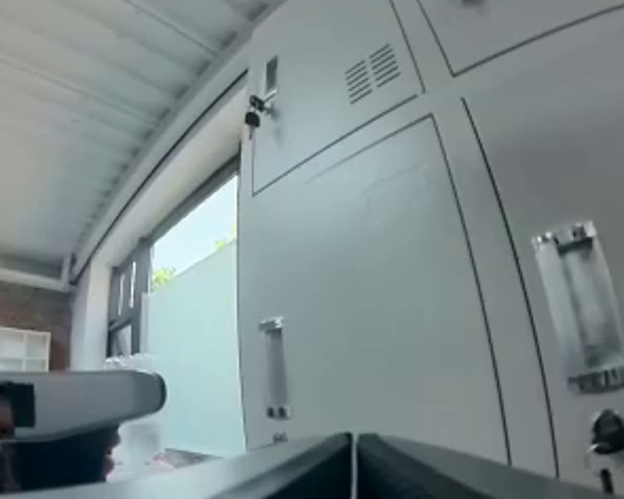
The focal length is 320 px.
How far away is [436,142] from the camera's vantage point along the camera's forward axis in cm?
26.0

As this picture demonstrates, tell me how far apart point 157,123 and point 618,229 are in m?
2.503

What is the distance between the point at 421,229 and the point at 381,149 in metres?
0.099

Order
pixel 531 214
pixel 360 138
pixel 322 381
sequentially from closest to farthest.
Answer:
1. pixel 531 214
2. pixel 322 381
3. pixel 360 138

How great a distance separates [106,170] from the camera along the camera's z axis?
2470 mm

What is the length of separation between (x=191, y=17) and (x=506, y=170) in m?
1.906

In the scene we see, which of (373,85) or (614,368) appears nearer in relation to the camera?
(614,368)

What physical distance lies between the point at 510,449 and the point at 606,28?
0.339 metres

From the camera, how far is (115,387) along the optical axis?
0.140 metres

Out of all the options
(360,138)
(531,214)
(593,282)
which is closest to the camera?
(593,282)

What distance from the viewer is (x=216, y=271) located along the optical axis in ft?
6.593

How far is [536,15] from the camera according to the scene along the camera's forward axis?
215mm

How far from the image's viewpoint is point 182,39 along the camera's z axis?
159.5 centimetres

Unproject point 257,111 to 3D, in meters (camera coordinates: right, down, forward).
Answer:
(-0.083, -0.203, 0.456)

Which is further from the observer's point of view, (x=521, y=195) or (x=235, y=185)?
(x=235, y=185)

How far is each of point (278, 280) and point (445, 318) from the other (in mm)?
196

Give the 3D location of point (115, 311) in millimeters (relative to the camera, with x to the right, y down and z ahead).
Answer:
(-2169, 646, 3259)

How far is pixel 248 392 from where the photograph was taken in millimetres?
350

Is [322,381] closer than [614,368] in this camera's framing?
No

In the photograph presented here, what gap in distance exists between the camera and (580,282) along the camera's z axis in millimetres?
158

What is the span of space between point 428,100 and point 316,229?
170 millimetres

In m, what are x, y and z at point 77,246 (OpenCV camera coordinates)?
(-2.843, -0.077, 3.518)

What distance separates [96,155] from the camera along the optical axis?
7.515ft
